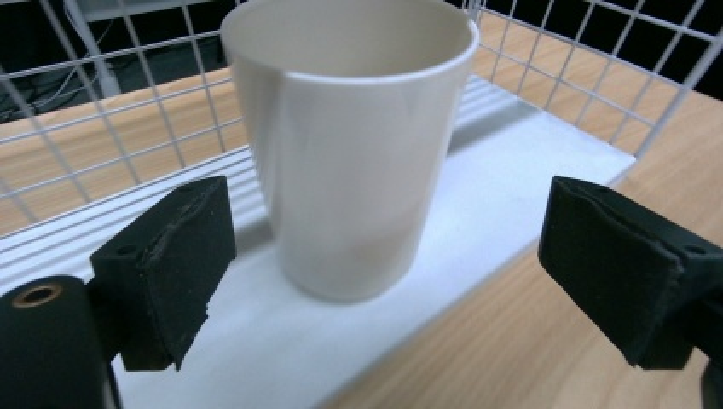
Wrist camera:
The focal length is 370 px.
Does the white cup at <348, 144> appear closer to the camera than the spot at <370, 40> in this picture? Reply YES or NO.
YES.

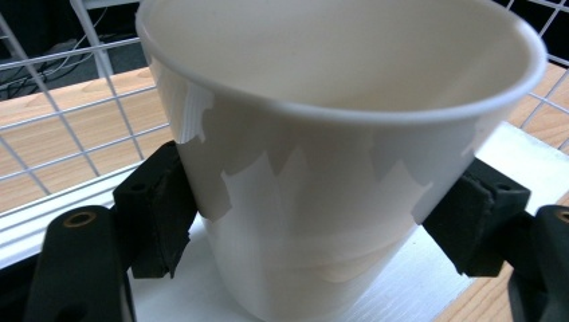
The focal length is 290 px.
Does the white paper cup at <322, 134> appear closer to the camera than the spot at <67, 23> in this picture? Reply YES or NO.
YES.

